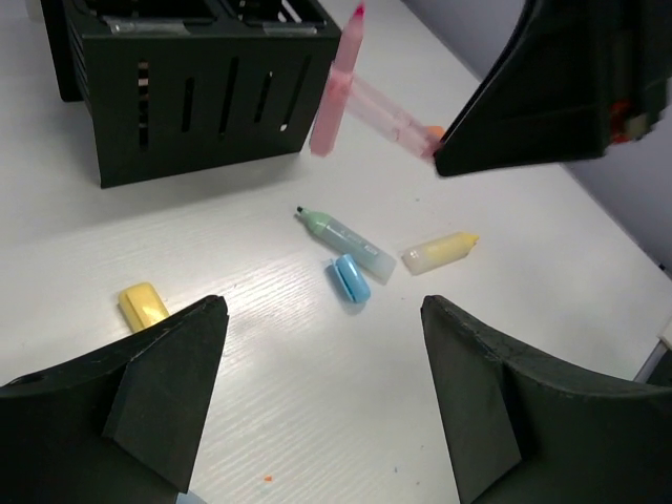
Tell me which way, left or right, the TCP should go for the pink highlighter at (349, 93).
right
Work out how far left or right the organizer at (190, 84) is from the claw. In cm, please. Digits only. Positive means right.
-9.6
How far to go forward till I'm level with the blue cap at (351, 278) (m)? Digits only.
0.120
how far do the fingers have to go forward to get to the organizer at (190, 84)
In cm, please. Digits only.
19.0
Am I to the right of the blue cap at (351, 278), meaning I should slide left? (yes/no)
no
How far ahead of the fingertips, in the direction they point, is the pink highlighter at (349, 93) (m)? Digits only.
0.105
